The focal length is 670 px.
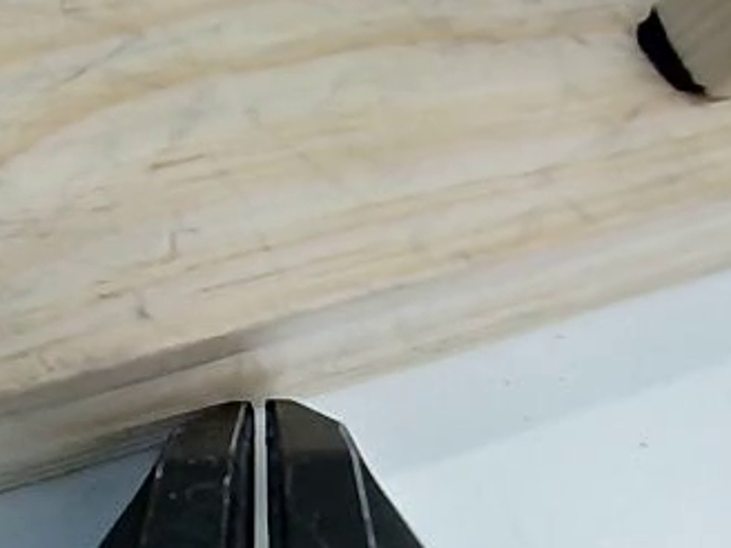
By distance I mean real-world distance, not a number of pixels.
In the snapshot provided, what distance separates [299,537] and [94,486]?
43 mm

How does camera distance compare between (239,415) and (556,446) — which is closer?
(239,415)

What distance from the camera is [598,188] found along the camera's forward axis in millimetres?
105

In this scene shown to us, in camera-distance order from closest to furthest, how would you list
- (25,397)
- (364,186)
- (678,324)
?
(25,397) < (364,186) < (678,324)

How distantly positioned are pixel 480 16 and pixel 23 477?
3.80 inches

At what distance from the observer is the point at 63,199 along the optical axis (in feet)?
0.263

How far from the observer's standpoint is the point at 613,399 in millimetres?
126

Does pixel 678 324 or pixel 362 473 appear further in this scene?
pixel 678 324

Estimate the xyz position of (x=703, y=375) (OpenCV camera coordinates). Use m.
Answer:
(0.061, 0.019, 0.133)

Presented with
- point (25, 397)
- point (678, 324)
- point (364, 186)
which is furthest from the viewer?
point (678, 324)

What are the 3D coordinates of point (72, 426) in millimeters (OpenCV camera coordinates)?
(-36, 18, 77)

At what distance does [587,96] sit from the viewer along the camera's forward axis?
11.4 centimetres

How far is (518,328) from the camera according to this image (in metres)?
0.125

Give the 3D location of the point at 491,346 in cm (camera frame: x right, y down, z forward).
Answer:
(2.2, 1.3, 12.5)

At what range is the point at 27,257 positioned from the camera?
0.074 m

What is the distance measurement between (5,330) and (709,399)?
0.392ft

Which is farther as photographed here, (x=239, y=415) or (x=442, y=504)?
(x=442, y=504)

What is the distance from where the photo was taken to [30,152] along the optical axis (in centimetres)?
8.2

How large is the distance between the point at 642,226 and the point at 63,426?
8.5 centimetres

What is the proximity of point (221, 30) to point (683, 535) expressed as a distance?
10.8 cm

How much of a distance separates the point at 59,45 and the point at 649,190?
0.085 m

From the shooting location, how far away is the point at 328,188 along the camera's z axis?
9.2 centimetres

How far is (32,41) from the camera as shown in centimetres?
9.1
